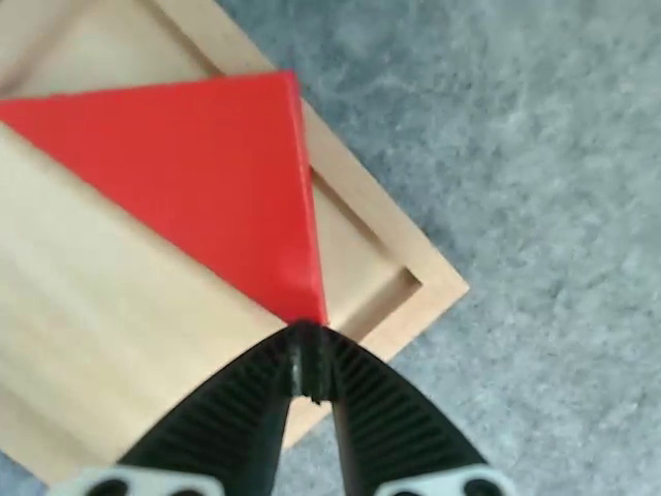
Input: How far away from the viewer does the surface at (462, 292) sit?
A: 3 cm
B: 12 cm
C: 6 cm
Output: B: 12 cm
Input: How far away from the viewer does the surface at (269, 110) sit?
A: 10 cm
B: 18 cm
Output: A: 10 cm
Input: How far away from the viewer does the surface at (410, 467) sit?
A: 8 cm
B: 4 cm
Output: A: 8 cm
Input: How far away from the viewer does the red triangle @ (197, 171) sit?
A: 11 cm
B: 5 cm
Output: A: 11 cm
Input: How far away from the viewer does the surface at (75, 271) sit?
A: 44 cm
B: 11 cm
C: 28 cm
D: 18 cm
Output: B: 11 cm
